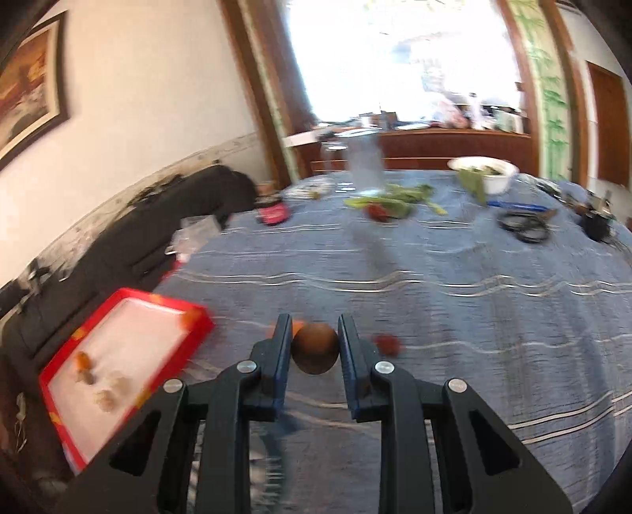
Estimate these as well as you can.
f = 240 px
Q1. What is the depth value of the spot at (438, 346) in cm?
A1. ~17.7cm

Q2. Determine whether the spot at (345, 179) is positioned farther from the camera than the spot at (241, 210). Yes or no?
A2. no

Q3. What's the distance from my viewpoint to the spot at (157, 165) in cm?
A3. ~114.2cm

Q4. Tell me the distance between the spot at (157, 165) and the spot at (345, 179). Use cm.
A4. ~117.5cm

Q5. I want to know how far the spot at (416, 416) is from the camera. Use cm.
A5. ~5.4cm

